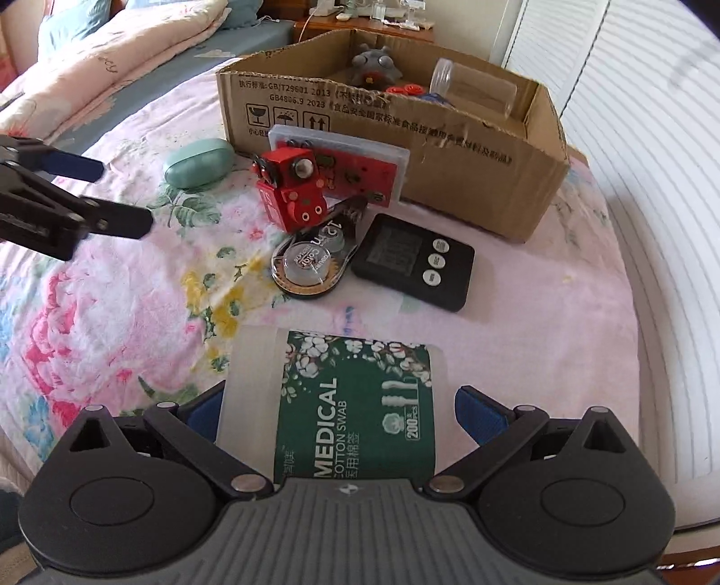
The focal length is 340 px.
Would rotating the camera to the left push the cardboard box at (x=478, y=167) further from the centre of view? yes
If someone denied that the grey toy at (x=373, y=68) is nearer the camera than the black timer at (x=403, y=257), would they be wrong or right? right
